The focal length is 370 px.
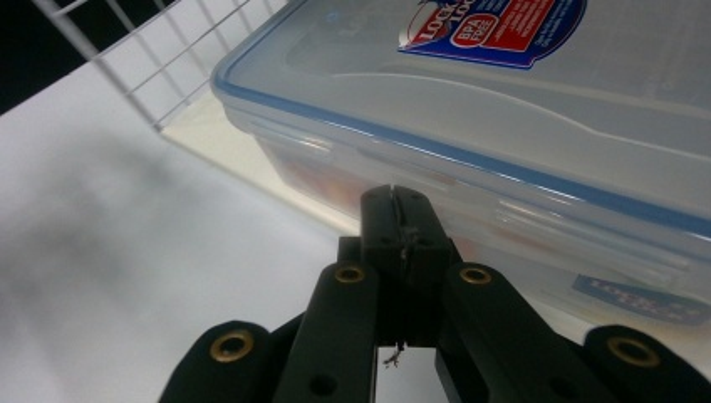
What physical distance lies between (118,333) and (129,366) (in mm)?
21

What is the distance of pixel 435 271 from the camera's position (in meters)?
0.077

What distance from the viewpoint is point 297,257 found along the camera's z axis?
0.182 meters

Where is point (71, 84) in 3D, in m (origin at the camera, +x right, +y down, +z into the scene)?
(-0.288, -0.118, 0.367)

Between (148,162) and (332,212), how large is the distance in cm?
15.8

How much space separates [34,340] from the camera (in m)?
0.188

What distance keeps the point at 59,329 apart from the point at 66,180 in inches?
5.11

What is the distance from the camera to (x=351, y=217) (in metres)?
0.181

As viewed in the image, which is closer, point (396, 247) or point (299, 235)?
point (396, 247)

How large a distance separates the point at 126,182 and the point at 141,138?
0.047 metres

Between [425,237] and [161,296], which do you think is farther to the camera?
[161,296]

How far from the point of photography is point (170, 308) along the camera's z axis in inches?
7.13

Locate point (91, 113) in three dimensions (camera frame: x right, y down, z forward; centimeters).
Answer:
(-23.5, -7.8, 32.2)

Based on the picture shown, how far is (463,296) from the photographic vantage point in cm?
6.5

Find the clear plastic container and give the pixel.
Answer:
(537, 151)

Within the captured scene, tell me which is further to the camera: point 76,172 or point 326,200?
point 76,172

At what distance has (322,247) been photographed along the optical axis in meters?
0.182

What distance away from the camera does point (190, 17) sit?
0.402 metres
